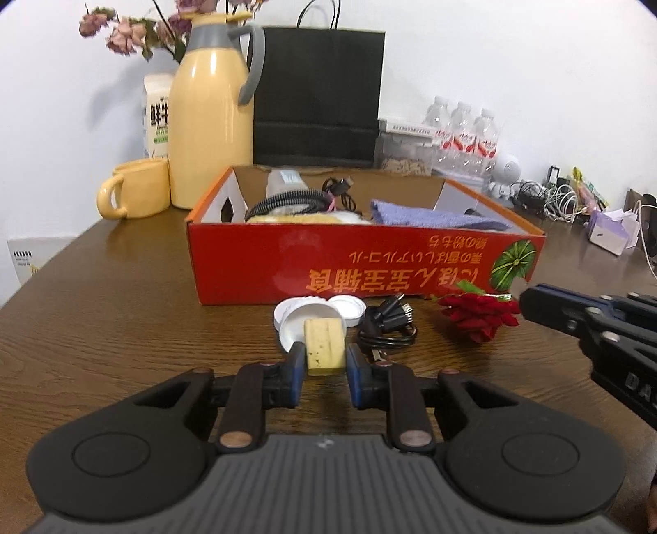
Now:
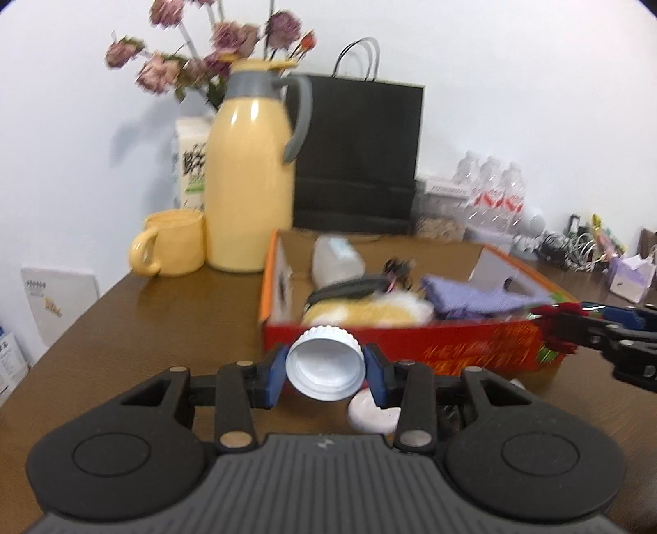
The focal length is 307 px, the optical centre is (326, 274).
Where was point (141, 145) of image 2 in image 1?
[116, 107]
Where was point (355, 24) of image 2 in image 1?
out of view
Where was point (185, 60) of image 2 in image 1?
[153, 23]
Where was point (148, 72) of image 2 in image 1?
[116, 35]
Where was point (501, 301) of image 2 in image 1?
[448, 219]
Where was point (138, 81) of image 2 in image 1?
[108, 45]
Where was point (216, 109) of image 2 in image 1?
[179, 63]
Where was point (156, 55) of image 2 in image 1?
[124, 20]
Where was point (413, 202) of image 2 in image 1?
[376, 143]
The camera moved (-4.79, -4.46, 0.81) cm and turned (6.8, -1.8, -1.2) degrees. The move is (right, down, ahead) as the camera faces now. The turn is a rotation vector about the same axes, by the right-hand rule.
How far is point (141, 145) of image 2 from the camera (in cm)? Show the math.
In image 1: (116, 107)
Lens distortion: too large to triangulate
Depth ≈ 58.7 cm
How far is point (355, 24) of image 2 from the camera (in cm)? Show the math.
In image 1: out of view, so can't triangulate
Depth ≈ 50.3 cm
